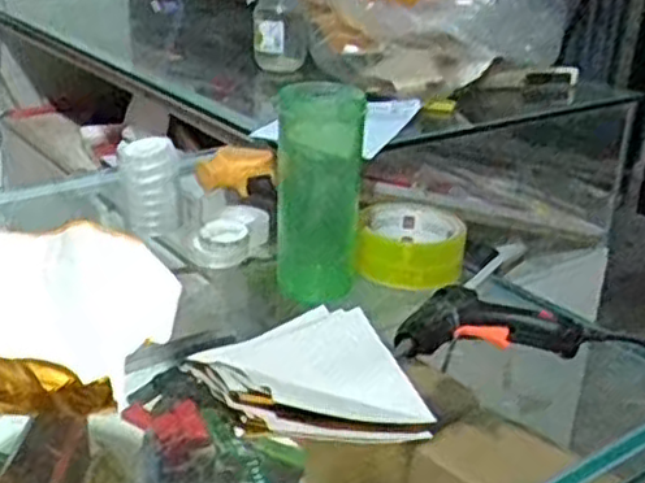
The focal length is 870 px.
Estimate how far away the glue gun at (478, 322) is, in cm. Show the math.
Edges: (396, 330), (585, 331)
Physical size ≈ 13.1 cm
Apparent size = sqrt((585 - 396)^2 + (331 - 330)^2) = 189 px
Distance from the camera = focal length * physical size / apparent size = 870 * 13.1 / 189 = 60.3 cm
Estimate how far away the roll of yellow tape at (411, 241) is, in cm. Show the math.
Edges: (357, 244), (466, 244)
Physical size ≈ 9.0 cm
Apparent size = 466 - 357 = 109 px
Distance from the camera = focal length * physical size / apparent size = 870 * 9.0 / 109 = 71.8 cm
